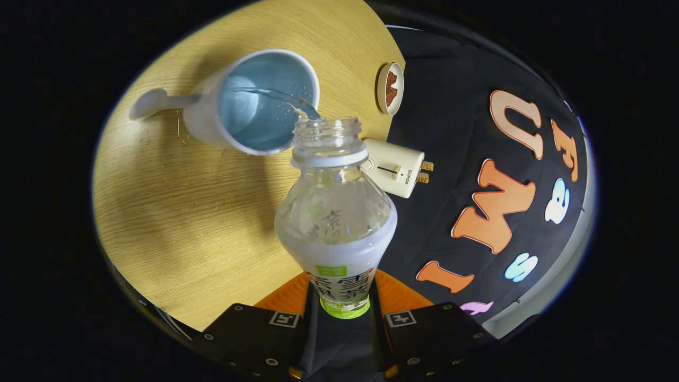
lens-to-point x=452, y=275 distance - 57.9 centimetres
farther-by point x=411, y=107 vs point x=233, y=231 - 34.1 centimetres
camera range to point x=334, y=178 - 6.7 centimetres
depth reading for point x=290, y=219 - 7.1 centimetres
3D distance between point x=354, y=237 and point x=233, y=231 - 22.0 centimetres
